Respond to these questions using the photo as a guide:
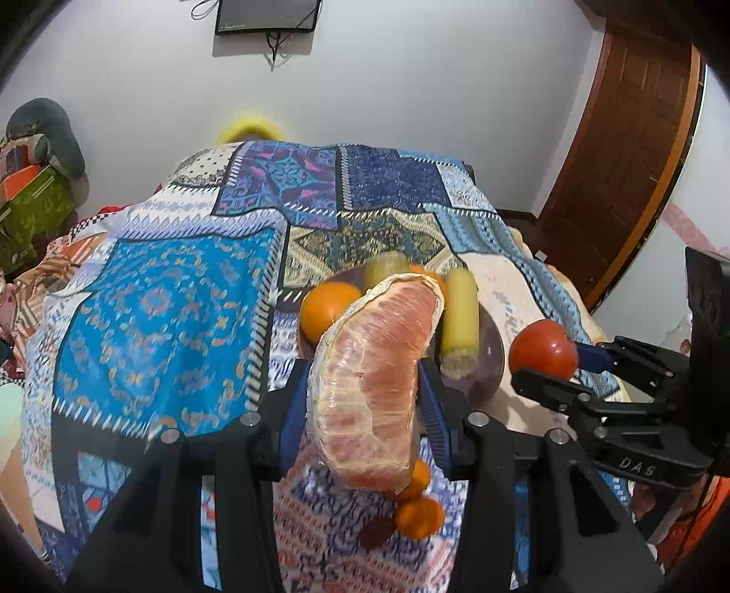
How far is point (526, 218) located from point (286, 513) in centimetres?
245.2

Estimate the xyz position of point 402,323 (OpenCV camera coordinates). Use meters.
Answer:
(0.015, 0.012, 0.114)

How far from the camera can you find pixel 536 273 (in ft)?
1.247

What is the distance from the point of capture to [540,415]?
219 millimetres

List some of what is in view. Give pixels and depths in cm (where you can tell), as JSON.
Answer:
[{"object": "door", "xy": [630, 150]}, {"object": "peeled pomelo segment", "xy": [374, 379], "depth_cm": 10.0}]

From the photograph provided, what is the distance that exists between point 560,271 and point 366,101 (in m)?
1.755

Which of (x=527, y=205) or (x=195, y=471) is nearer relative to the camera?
(x=195, y=471)

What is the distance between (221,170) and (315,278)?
0.265 metres

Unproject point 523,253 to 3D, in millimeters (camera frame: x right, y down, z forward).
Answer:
(293, -75, 459)

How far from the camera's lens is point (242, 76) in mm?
803

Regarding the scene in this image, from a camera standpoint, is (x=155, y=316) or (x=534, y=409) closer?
(x=155, y=316)

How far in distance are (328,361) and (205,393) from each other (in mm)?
155

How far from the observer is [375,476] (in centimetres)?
8.4

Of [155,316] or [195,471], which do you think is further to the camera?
[155,316]

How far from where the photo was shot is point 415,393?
103 millimetres

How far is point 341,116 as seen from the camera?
1091 millimetres

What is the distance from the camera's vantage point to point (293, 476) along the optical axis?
16.0 centimetres

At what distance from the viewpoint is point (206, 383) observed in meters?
0.195
